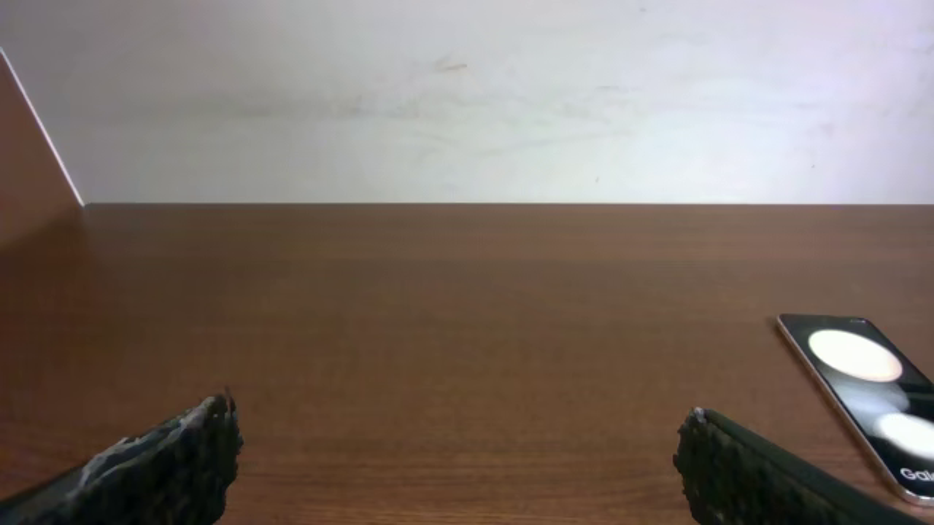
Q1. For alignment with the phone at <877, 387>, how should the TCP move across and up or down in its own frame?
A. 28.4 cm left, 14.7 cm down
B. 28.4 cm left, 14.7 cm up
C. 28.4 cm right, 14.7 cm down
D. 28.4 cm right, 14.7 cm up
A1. C. 28.4 cm right, 14.7 cm down

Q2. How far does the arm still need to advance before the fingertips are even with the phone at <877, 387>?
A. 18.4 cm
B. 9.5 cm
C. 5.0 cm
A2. A. 18.4 cm

